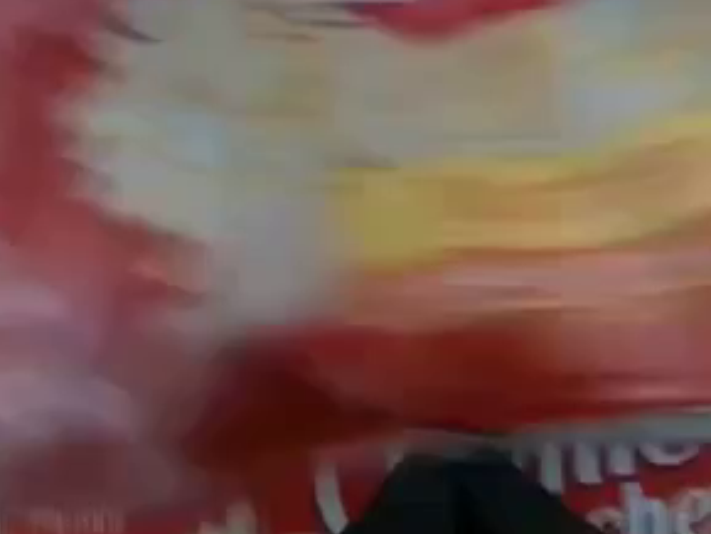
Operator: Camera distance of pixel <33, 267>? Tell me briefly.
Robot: Estimated at 14.0 cm.
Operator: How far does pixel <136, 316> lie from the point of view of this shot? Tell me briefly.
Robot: Approximately 13.5 cm.
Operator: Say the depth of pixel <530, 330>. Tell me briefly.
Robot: Looks like 12.2 cm.
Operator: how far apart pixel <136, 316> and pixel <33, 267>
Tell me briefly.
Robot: About 2.2 cm, straight-line.
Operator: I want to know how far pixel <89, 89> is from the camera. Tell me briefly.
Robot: 14.2 cm from the camera.
